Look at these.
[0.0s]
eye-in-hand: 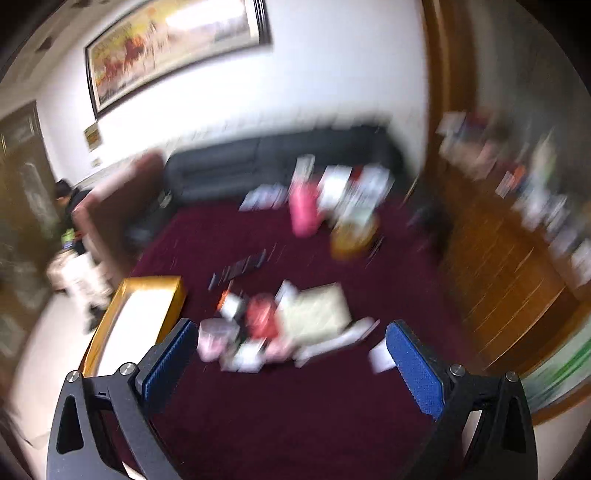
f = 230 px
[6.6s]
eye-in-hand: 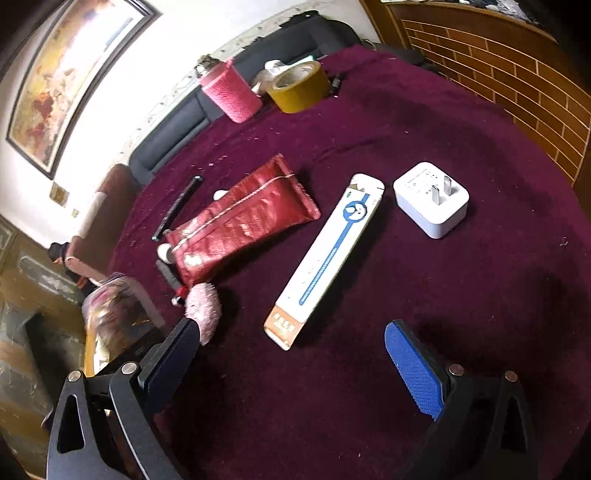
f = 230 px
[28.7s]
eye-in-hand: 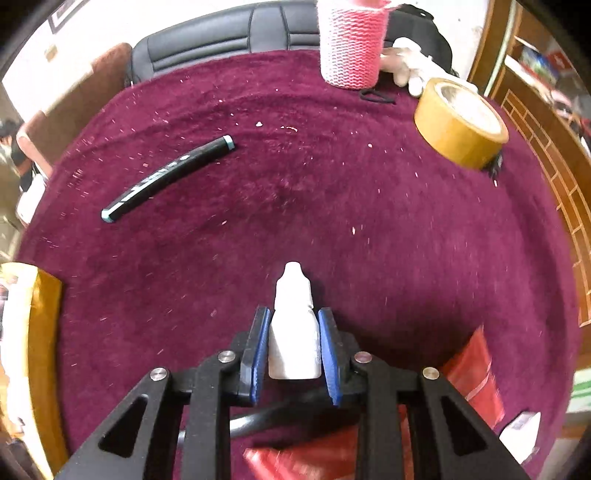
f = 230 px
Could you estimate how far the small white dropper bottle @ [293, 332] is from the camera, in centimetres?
About 10.4 centimeters.
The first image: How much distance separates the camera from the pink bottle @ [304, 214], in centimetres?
About 63.4 centimeters.
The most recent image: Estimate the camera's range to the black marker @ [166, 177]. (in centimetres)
About 18.3 centimeters.
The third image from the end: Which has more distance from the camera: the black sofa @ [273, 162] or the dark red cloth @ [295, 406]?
The black sofa.
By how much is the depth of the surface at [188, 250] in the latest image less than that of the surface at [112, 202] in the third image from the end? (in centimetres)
103.1 centimeters.
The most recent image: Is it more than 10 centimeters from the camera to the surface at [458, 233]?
Yes.
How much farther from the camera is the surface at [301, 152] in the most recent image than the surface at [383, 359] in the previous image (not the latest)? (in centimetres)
6.7 centimeters.
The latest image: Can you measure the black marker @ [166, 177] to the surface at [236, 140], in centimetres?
About 7.8 centimeters.
